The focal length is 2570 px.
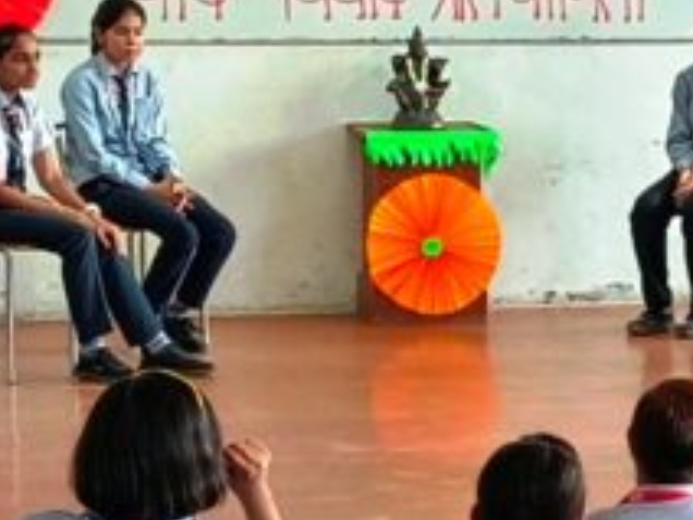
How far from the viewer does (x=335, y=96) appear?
903cm

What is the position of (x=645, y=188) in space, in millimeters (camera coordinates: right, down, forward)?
(1073, -260, 9209)

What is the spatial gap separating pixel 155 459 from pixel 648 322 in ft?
17.0

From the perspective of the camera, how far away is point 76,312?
744 cm

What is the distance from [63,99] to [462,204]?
1.55 meters

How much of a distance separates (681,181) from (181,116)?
1787mm

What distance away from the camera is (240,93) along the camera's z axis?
29.5ft

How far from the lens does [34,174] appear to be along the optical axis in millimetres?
7649

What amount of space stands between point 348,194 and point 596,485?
3.18 meters

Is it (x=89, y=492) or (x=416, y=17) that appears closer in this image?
(x=89, y=492)

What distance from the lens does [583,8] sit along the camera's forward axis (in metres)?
9.14

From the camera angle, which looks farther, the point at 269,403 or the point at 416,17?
the point at 416,17

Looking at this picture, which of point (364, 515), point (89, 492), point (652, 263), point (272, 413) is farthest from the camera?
point (652, 263)

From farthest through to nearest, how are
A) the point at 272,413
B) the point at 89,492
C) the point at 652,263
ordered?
the point at 652,263 → the point at 272,413 → the point at 89,492

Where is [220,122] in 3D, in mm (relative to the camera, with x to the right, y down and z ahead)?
(-431, -475, 9013)

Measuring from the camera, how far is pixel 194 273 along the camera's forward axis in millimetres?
7957

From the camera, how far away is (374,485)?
6.12 meters

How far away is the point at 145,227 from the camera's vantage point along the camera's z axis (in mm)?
7771

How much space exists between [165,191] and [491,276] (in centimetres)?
153

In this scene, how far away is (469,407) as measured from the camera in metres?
7.18

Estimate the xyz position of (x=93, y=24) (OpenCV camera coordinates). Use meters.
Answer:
(-0.77, -0.72, 8.07)

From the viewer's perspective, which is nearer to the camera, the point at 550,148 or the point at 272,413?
the point at 272,413

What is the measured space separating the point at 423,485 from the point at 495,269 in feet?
9.37
